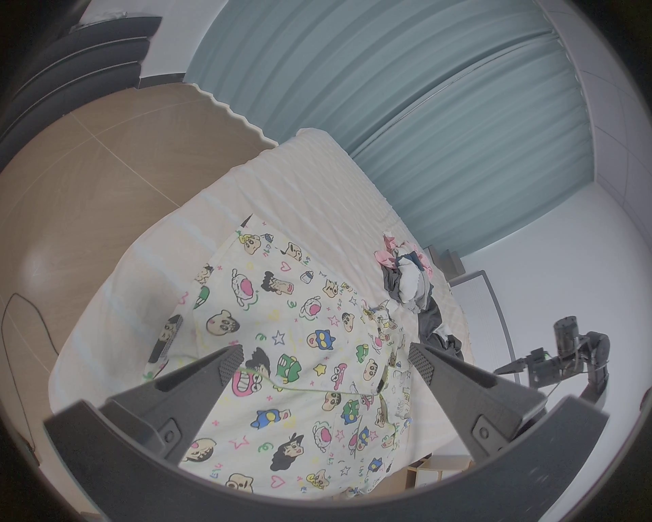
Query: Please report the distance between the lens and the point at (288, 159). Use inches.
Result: 20.9 inches
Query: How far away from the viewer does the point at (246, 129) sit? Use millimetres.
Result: 1148 millimetres
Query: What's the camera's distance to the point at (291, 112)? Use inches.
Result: 43.4 inches
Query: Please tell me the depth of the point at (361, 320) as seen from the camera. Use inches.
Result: 16.5 inches
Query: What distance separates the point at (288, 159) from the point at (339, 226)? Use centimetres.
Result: 28.5 centimetres
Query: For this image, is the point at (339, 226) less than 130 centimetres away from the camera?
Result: yes
